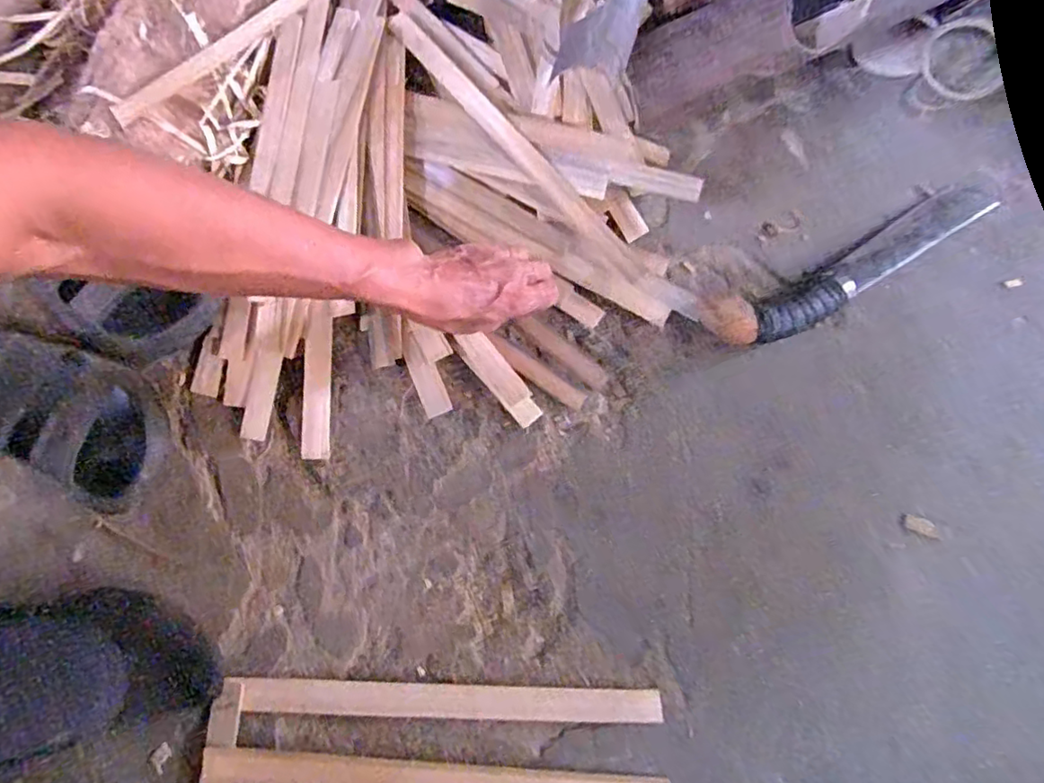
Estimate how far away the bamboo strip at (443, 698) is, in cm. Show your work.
Opposite edges: (236, 696), (662, 709)
True span ~ 32.5 cm
Apparent span = sqrt((662 - 236)**2 + (709 - 696)**2) = 426 px
Focal length ~ 610 px
Distance from the camera = focal length * true span / apparent span = 610 * 32.5 / 426 = 46.5 cm
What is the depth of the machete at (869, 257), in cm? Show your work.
Opposite edges: (713, 333), (1000, 199)
True span ~ 28.6 cm
Apparent span = sqrt((1000 - 713)**2 + (333 - 199)**2) = 317 px
Distance from the camera = focal length * true span / apparent span = 610 * 28.6 / 317 = 55.0 cm
